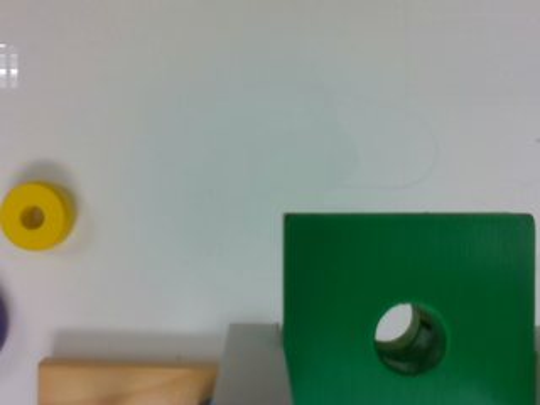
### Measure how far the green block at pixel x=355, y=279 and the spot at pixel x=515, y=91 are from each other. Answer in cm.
37.0 centimeters

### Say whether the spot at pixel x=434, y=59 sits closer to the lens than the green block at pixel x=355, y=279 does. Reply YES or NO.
NO

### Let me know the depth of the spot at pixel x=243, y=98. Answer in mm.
362 millimeters

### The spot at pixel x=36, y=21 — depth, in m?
0.360 meters

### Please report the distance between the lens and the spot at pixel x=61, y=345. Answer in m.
0.367 meters

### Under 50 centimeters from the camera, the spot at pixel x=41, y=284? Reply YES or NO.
YES

